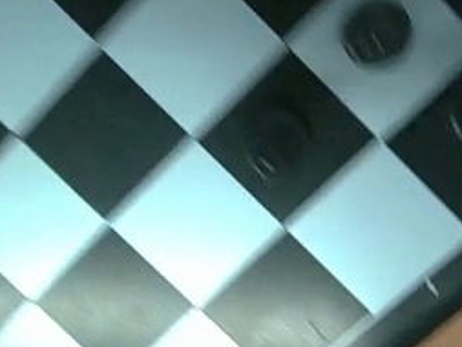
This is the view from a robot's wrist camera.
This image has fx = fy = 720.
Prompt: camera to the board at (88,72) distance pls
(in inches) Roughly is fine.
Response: 7 in

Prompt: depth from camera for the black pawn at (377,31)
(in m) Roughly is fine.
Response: 0.16 m

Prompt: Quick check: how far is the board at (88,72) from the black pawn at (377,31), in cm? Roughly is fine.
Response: 7 cm

